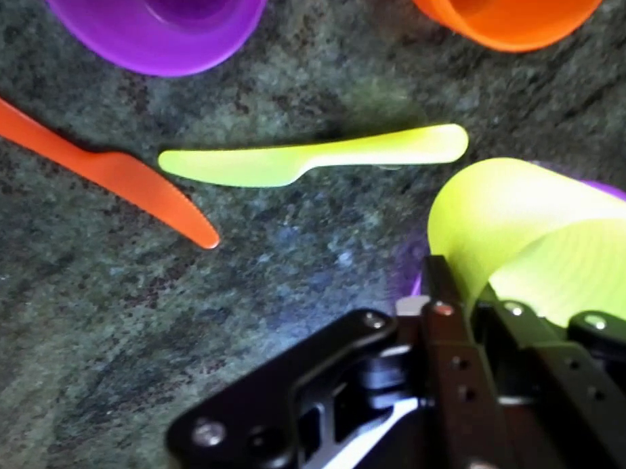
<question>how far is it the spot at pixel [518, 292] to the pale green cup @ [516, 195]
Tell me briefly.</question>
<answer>~66 millimeters</answer>
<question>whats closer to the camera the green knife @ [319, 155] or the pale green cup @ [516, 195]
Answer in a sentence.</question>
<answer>The pale green cup is nearer.</answer>
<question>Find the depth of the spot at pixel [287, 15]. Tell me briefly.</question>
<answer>About 257 millimeters.</answer>
